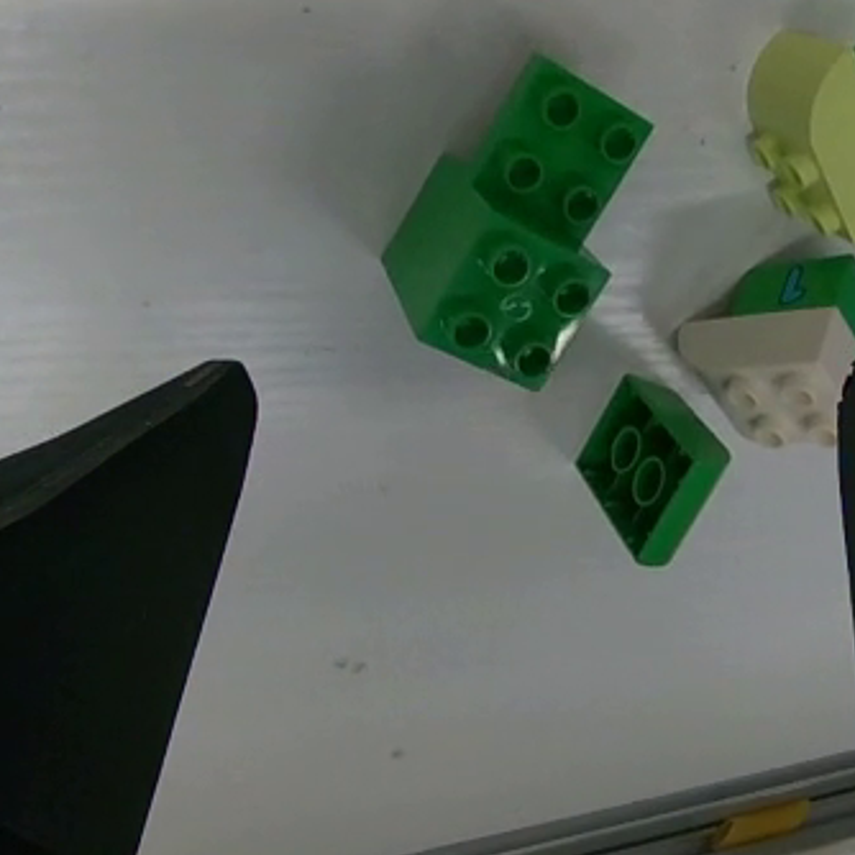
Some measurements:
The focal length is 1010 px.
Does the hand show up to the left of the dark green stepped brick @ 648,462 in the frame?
Yes
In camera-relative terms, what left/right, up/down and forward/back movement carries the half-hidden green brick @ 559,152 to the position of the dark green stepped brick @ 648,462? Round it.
2 centimeters right / 8 centimeters down / 4 centimeters forward
